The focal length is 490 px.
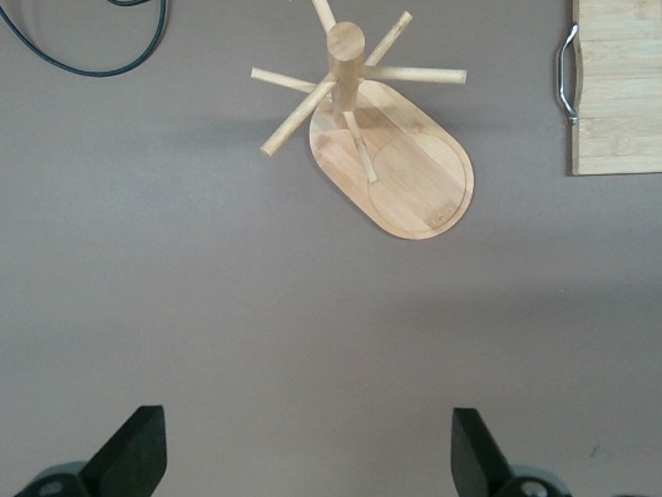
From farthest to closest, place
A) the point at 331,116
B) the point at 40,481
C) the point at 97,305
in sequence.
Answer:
1. the point at 97,305
2. the point at 331,116
3. the point at 40,481

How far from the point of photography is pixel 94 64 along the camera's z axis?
59.2cm

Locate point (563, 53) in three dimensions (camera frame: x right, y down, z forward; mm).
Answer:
(280, -235, 578)

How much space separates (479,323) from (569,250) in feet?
0.475

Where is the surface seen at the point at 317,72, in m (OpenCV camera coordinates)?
(-0.016, -0.213, 0.589)

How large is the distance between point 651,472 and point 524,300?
0.291 meters

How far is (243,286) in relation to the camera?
2.017 feet

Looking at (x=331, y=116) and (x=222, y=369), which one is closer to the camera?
(x=331, y=116)

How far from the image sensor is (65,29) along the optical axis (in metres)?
0.588

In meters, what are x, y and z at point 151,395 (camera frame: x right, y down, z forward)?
(-0.233, 0.191, 0.628)

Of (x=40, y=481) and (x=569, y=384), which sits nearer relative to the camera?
(x=40, y=481)

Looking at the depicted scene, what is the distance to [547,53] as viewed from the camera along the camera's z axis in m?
0.581

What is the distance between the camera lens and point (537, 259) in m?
0.604

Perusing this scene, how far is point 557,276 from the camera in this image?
60.6 centimetres

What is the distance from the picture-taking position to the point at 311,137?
0.585 meters

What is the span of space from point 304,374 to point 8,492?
1.396ft

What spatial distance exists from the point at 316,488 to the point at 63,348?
0.376 meters

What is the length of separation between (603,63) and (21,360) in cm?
80.9

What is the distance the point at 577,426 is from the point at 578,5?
20.46 inches

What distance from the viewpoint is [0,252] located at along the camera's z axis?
0.615m

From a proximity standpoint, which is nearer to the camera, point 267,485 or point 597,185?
point 597,185

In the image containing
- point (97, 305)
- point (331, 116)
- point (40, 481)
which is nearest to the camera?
point (40, 481)

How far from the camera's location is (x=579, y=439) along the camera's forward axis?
2.047ft
